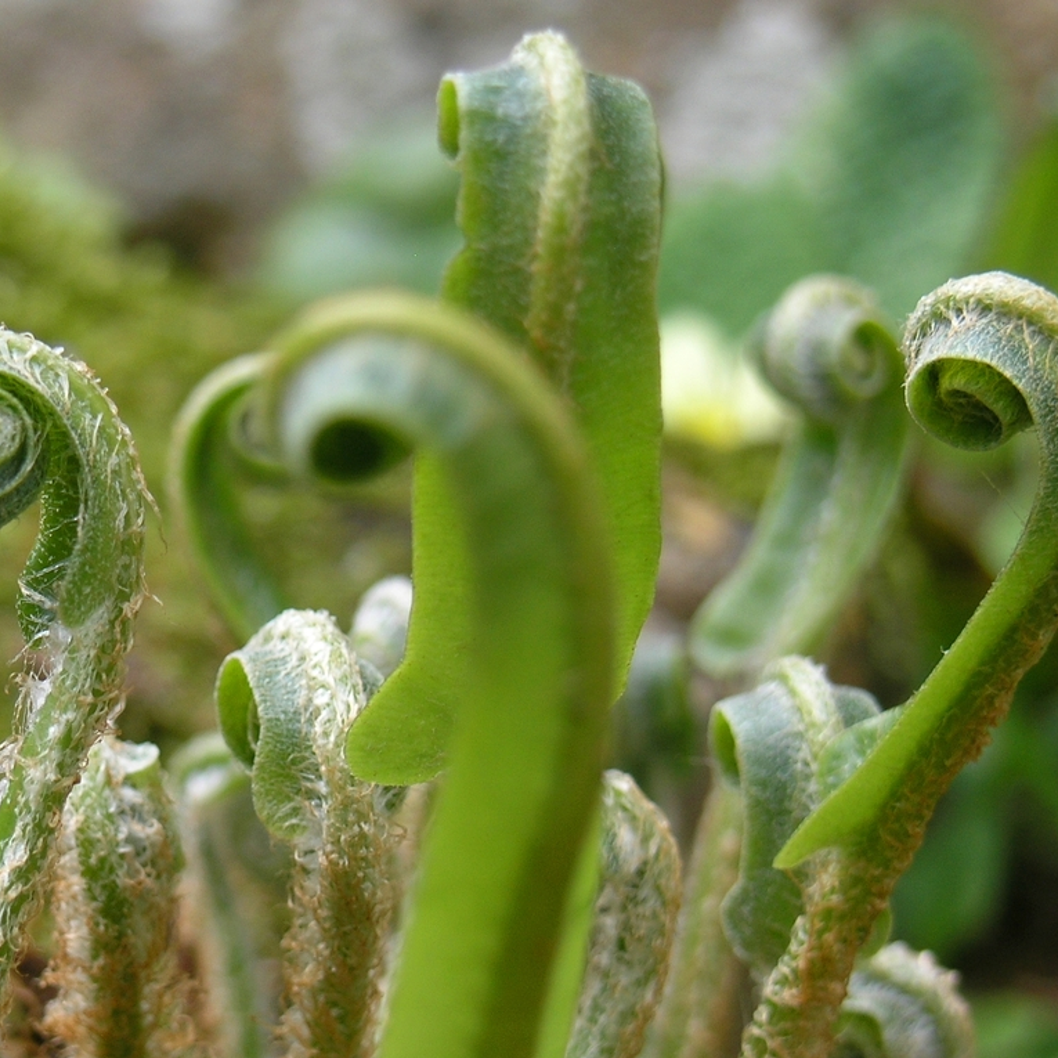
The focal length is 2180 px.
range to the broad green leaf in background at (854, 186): 0.32m.
